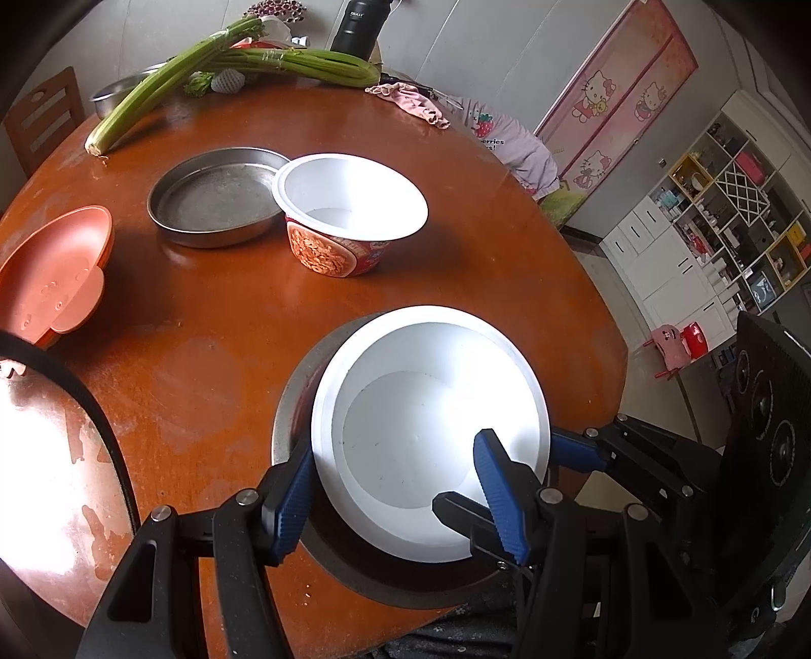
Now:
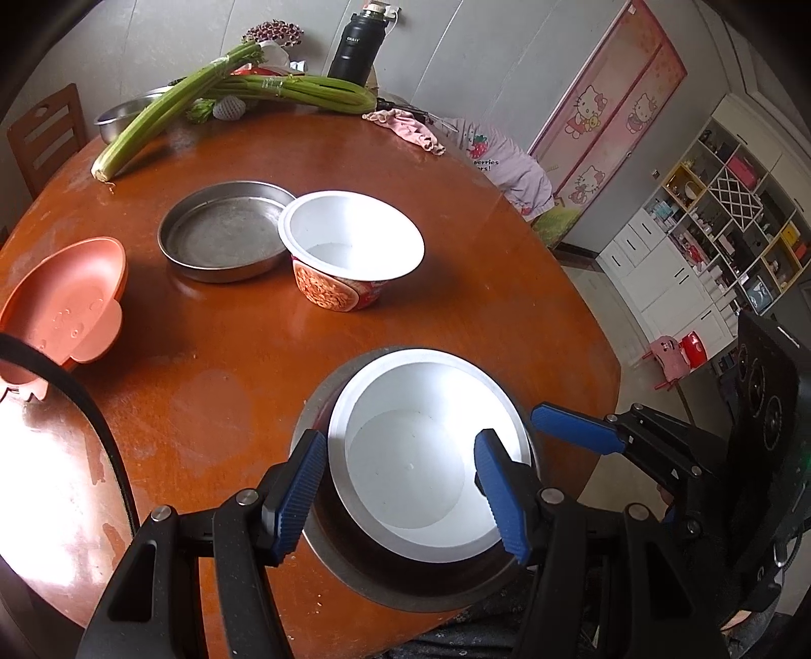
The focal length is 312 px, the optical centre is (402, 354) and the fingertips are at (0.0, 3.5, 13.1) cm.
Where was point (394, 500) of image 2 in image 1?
[393, 476]
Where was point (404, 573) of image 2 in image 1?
[400, 568]
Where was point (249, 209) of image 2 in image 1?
[245, 176]
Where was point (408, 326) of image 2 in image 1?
[409, 294]
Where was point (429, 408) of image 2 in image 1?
[437, 369]
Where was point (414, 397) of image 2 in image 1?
[421, 358]
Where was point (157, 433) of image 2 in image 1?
[138, 407]
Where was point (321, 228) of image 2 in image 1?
[319, 192]
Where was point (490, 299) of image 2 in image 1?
[495, 273]
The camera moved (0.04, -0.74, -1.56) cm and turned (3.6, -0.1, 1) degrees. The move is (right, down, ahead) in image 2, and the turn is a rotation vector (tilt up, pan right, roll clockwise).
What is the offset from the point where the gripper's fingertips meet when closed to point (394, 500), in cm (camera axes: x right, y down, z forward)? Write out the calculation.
Match in image 1: (393, 476)
Lens distortion: small
Corrected for the turn = (393, 476) rotated by (-3.6, 0.1, -1) degrees = (396, 499)
Disparity in x = 396 - 394 = 2 px, too small to triangulate
Depth ≈ 15.4 cm
Right of the camera ≈ -0.4 cm
Down from the camera ≈ 7.8 cm
Offset = (right, down, depth) - fingertips = (-0.4, 7.8, 15.4) - (0.0, 3.5, 13.1) = (-0.4, 4.3, 2.3) cm
Is that point where the fingertips would close? no
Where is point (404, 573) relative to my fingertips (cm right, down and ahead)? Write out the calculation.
Match in image 1: (400, 568)
Lens distortion: too large to triangulate
Depth ≈ 11.2 cm
Right of the camera ≈ 0.1 cm
Down from the camera ≈ 9.6 cm
Offset = (right, down, depth) - fingertips = (0.1, 9.6, 11.2) - (0.0, 3.5, 13.1) = (0.1, 6.1, -1.9) cm
Is that point where the fingertips would close? no
